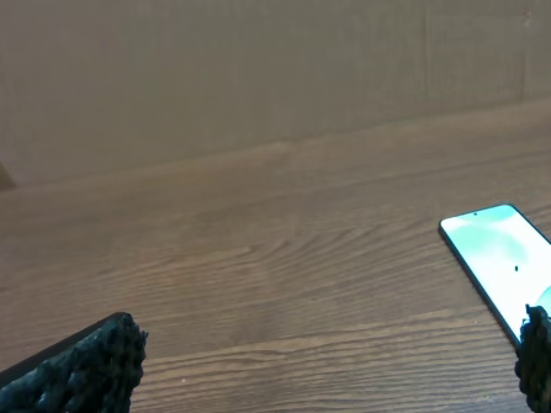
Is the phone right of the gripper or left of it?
right
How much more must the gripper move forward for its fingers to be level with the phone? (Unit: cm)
18
